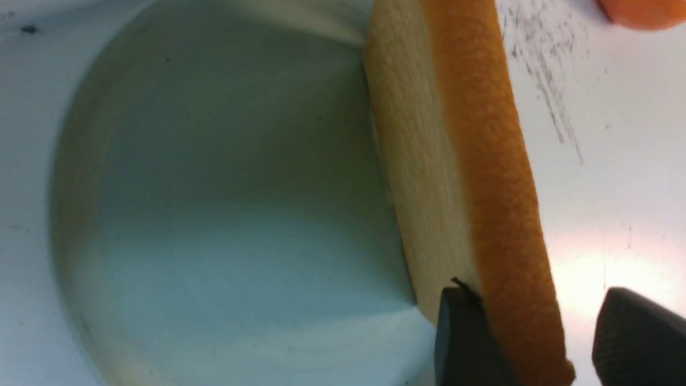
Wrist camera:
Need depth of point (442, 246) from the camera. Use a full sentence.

The camera sees point (442, 246) at a depth of 12.9 cm.

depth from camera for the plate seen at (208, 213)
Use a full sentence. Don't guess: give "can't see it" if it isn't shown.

The plate seen at (208, 213) is at a depth of 15.7 cm.

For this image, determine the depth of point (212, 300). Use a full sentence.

In camera coordinates, point (212, 300) has a depth of 15.2 cm.

